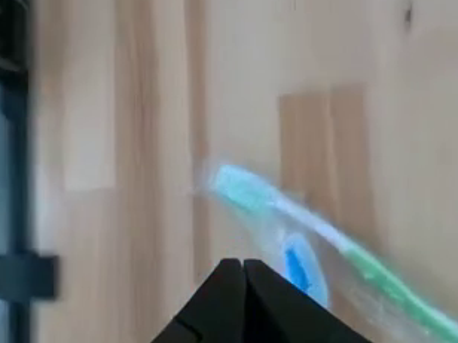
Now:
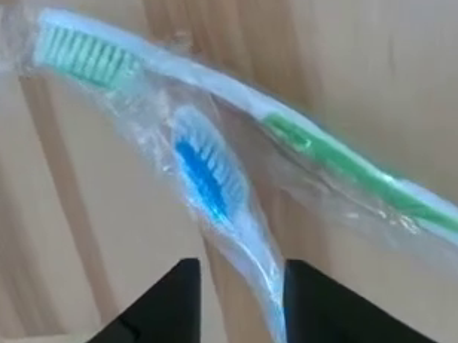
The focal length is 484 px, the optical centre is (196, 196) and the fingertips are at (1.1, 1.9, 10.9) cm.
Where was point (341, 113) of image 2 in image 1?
[401, 261]
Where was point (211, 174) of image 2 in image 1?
[304, 273]
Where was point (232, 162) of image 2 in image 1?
[319, 273]
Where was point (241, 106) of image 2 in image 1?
[330, 241]
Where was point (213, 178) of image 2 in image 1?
[305, 276]
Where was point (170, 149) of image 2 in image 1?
[281, 256]
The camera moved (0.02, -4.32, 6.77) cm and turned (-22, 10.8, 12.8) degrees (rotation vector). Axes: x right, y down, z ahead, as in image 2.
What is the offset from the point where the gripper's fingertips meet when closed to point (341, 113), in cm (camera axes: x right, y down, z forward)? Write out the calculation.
Same point in image 1: (401, 261)
Lens distortion: small
With the camera's turn undone = (401, 261) rotated by (22, -10.8, -12.8) degrees = (294, 38)
Disparity in y = 38 - 113 = -75 px
Pixels from centre = 38 - 196 = -158 px
Depth = (focal length * move down - pixels from centre * move ahead) / disparity = (484 * (-4.32) - (-158) * 6.77) / (-75) = (-2090.88 - (-1069.66)) / (-75) = -1021.22 / (-75) = 13.6 cm
Right of the camera = (x - centre x) * depth / focal length = (341 - 196) * 13.6 / 484 = 4.1 cm
Down from the camera = (y - centre y) * depth / focal length = (113 - 196) * 13.6 / 484 = -2.3 cm
Offset = (right, down, depth) - fingertips = (4.1, -2.3, 13.6) - (1.1, 1.9, 10.9) = (3.0, -4.2, 2.7) cm
Is that point where the fingertips would close? no
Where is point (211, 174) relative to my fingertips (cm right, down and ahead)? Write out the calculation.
Same point in image 1: (304, 273)
Lens distortion: small
With the camera's turn undone = (304, 273) rotated by (22, -10.8, -12.8) degrees = (205, 70)
Disparity in y = 70 - 174 = -104 px
Pixels from centre = 70 - 196 = -126 px
Depth = (focal length * move down - pixels from centre * move ahead) / disparity = (484 * (-4.32) - (-126) * 6.77) / (-104) = (-2090.88 - (-853.02)) / (-104) = -1237.86 / (-104) = 11.9 cm
Right of the camera = (x - centre x) * depth / focal length = (211 - 196) * 11.9 / 484 = 0.4 cm
Down from the camera = (y - centre y) * depth / focal length = (174 - 196) * 11.9 / 484 = -0.5 cm
Offset = (right, down, depth) - fingertips = (0.4, -0.5, 11.9) - (1.1, 1.9, 10.9) = (-0.7, -2.4, 1.0) cm
Is that point where the fingertips would close? no
